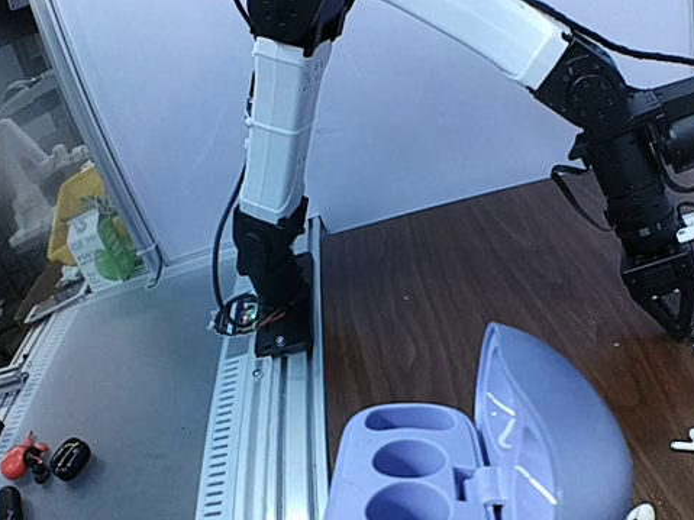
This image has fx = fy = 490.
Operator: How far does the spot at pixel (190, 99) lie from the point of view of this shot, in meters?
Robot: Estimated at 0.691 m.
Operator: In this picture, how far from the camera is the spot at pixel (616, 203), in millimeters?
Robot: Roughly 363 mm from the viewpoint.
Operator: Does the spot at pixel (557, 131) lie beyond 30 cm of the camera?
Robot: Yes
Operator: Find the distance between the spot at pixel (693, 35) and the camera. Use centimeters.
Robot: 65.4 cm.
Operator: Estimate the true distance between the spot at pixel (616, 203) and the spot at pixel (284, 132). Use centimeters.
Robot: About 29.9 cm, straight-line.
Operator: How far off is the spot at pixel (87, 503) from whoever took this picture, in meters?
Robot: The spot at pixel (87, 503) sits about 0.427 m away.
